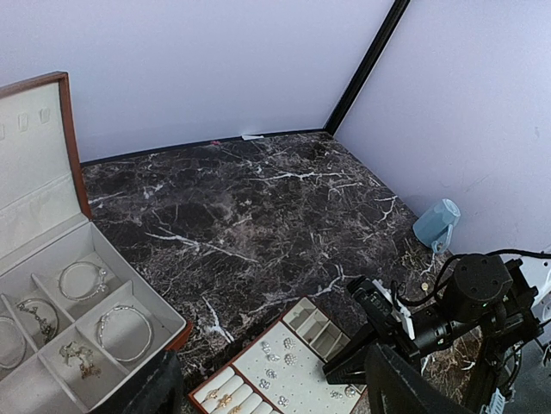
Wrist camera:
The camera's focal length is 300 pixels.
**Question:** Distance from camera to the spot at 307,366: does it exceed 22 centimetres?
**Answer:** yes

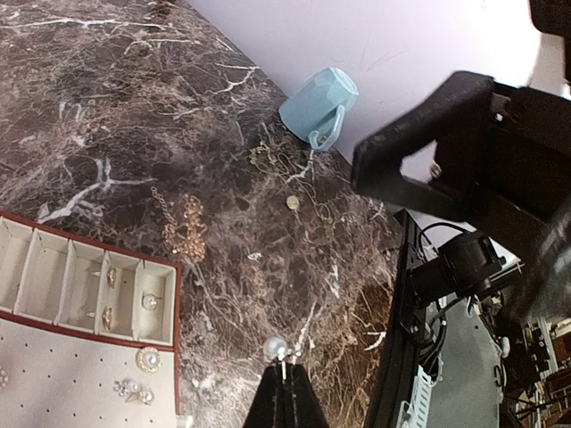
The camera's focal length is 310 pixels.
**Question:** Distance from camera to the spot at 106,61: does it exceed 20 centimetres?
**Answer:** yes

